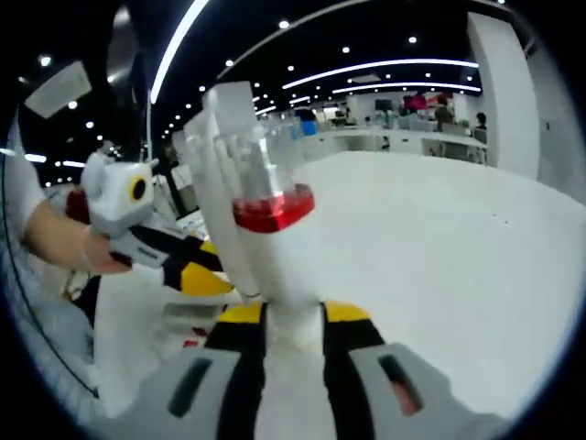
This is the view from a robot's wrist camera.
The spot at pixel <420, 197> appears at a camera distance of 346 millimetres.
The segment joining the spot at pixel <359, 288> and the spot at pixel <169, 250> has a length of 205 millimetres.
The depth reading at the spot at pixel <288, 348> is 138 millimetres.
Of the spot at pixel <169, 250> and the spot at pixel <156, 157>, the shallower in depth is the spot at pixel <169, 250>.
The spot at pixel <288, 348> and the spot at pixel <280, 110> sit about 5785 millimetres from each other.
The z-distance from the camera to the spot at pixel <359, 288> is 187 millimetres.
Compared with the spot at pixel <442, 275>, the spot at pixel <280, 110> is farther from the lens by 4758 millimetres.
